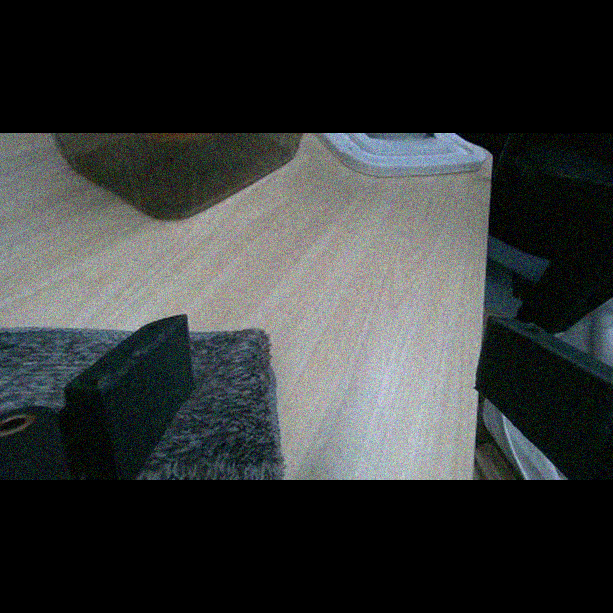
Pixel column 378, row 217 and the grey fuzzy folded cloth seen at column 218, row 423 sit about 246 mm from each other.
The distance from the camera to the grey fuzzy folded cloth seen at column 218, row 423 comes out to 127 mm.
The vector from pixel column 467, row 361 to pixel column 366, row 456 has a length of 104 mm.
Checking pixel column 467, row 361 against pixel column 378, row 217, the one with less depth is pixel column 467, row 361.
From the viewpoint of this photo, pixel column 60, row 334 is 154 mm away.
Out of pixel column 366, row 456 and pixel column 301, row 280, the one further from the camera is pixel column 301, row 280.
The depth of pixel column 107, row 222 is 224 mm.
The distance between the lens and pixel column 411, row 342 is 215 mm.
